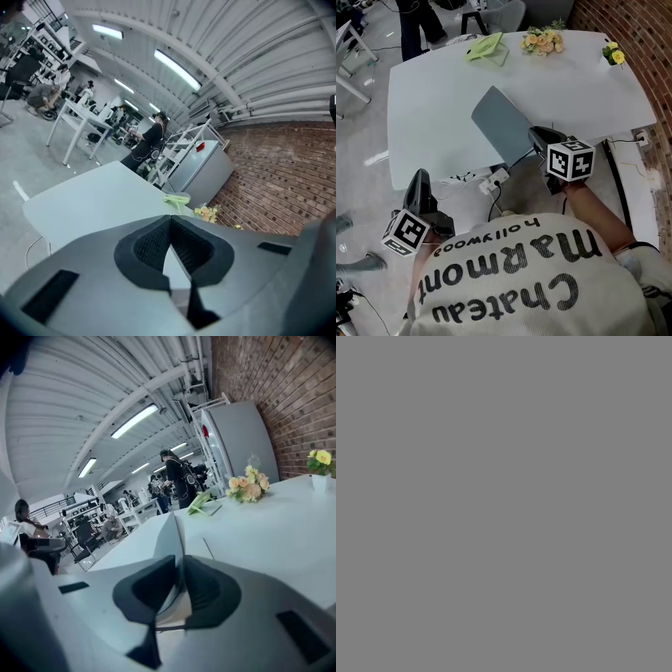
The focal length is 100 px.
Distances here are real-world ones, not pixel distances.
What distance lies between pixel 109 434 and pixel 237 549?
11.293 feet

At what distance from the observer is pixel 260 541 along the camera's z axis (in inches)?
6.36

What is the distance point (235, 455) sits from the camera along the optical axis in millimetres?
744

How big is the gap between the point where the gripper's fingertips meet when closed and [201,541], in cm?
20.6

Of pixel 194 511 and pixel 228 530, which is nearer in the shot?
pixel 228 530

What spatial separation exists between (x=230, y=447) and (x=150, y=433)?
3349 millimetres

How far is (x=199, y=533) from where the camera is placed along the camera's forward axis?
1.055ft

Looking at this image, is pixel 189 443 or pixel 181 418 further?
pixel 189 443

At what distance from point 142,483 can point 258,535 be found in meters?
4.714

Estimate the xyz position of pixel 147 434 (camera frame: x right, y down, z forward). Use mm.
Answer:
(-769, -2473, 3162)

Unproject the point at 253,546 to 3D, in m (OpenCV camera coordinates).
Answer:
(0.189, 0.097, 0.165)

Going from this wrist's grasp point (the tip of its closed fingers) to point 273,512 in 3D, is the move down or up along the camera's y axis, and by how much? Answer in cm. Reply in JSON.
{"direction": "up", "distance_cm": 3.0}

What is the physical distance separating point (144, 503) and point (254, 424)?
218.4 cm

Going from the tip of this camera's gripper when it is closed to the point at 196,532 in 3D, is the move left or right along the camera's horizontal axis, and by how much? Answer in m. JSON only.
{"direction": "right", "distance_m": 0.095}

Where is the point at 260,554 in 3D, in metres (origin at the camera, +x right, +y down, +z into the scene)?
(0.183, 0.104, 0.136)

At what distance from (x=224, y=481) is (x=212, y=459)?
38.8 centimetres

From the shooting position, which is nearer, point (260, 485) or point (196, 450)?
point (260, 485)

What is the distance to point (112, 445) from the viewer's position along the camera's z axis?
2909 millimetres

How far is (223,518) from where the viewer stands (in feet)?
1.135

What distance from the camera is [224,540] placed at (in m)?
0.233

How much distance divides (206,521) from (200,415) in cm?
171.1

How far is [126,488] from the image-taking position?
15.277ft

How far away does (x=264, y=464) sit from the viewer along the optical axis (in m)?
0.655

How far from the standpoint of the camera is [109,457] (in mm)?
3491

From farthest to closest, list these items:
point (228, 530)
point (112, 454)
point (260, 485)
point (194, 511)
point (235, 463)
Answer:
point (112, 454)
point (235, 463)
point (194, 511)
point (260, 485)
point (228, 530)

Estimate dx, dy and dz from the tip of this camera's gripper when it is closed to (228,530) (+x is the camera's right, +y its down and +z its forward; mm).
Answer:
(175, 28, 153)

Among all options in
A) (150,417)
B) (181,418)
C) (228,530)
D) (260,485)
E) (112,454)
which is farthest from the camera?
(112,454)
